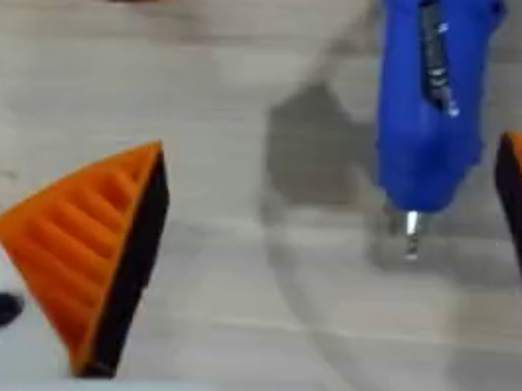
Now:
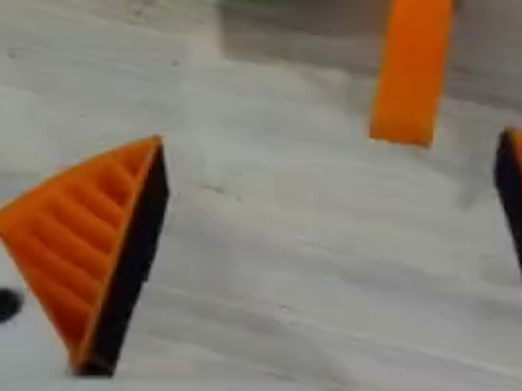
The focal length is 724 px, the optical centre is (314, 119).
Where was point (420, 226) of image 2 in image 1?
[188, 173]
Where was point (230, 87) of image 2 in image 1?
[7, 72]
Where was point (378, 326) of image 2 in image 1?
[178, 295]
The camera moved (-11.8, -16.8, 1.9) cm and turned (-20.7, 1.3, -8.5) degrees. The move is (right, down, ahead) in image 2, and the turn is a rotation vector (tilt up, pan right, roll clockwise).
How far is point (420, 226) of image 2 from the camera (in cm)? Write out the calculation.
Match in image 1: (188, 173)
Lens distortion: small
With the camera's turn undone = (188, 173) rotated by (20.7, -1.3, 8.5) degrees = (178, -116)
Parallax in y = -116 - 226 = -342 px
Pixels from centre = -116 - 119 = -235 px
Depth = (focal length * move down - pixels from centre * move ahead) / parallax = (724 * (-16.8) - (-235) * 1.9) / (-342) = (-12163.2 - (-446.5)) / (-342) = -11716.7 / (-342) = 34.3 cm
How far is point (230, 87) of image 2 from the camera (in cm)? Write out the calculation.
Match in image 1: (7, 72)
Lens distortion: small
With the camera's turn undone = (7, 72) rotated by (20.7, -1.3, 8.5) degrees = (-15, -265)
Parallax in y = -265 - 87 = -352 px
Pixels from centre = -265 - 119 = -384 px
Depth = (focal length * move down - pixels from centre * move ahead) / parallax = (724 * (-16.8) - (-384) * 1.9) / (-352) = (-12163.2 - (-729.6)) / (-352) = -11433.6 / (-352) = 32.5 cm
